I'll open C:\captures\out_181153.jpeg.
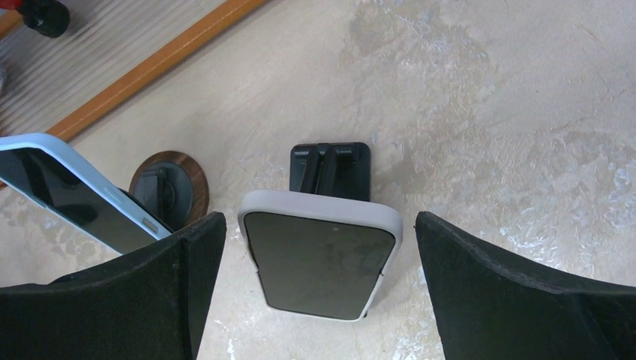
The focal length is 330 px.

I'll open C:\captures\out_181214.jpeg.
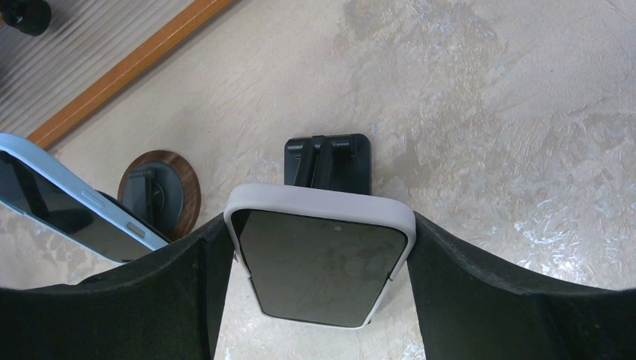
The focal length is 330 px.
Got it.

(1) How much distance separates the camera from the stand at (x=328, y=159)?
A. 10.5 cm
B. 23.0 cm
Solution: B. 23.0 cm
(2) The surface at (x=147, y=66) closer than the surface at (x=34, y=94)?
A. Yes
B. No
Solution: A. Yes
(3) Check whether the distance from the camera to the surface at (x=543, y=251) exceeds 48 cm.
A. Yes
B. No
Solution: B. No
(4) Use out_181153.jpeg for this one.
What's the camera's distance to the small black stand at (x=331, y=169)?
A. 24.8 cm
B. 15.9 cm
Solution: A. 24.8 cm
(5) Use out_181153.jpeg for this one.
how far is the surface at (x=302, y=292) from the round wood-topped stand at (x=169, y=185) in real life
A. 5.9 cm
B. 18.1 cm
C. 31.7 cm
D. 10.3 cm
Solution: B. 18.1 cm
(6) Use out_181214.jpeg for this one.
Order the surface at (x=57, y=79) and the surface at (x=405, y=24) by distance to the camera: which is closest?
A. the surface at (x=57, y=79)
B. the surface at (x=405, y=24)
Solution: B. the surface at (x=405, y=24)
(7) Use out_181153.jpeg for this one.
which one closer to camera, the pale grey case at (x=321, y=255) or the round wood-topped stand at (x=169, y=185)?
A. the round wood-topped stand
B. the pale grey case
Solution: B. the pale grey case
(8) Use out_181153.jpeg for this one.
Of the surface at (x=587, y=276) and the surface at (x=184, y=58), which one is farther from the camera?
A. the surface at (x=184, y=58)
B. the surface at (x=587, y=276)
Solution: A. the surface at (x=184, y=58)
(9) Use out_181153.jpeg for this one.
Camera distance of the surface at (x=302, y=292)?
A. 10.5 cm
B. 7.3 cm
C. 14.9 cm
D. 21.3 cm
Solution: D. 21.3 cm
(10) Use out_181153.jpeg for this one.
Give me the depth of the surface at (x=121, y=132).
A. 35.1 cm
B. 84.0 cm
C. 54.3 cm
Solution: A. 35.1 cm
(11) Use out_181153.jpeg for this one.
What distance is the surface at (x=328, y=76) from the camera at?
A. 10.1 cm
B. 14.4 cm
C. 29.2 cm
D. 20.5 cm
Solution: C. 29.2 cm
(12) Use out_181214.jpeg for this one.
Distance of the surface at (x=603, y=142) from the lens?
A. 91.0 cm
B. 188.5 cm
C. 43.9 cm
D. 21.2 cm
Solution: D. 21.2 cm
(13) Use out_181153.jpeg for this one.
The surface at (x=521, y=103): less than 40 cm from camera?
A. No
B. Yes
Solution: B. Yes
